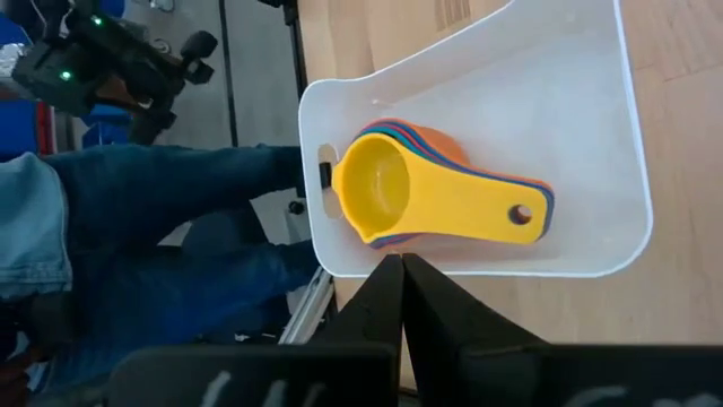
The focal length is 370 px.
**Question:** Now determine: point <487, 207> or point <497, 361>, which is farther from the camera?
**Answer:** Point <487, 207>

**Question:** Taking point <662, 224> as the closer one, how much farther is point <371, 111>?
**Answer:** About 11.4 cm

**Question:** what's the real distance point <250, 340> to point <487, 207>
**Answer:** About 42.9 cm

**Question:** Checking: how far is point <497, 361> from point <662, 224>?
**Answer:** About 19.6 cm

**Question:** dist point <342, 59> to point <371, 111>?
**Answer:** About 7.7 cm

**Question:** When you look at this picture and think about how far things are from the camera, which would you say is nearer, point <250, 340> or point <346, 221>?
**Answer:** Point <346, 221>

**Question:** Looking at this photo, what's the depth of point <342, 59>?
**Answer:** About 34.1 cm

